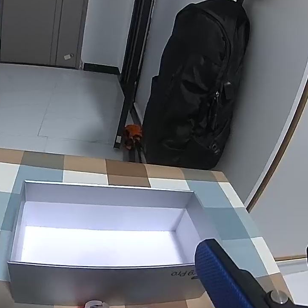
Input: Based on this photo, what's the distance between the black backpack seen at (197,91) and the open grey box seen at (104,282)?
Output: 17.7 inches
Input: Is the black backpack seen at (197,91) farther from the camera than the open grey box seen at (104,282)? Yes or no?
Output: yes
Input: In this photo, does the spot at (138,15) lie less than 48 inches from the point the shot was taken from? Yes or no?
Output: no
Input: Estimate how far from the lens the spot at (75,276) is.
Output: 6.7 inches
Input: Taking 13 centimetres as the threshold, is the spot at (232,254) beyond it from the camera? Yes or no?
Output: yes
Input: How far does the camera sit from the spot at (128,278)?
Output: 7.3 inches
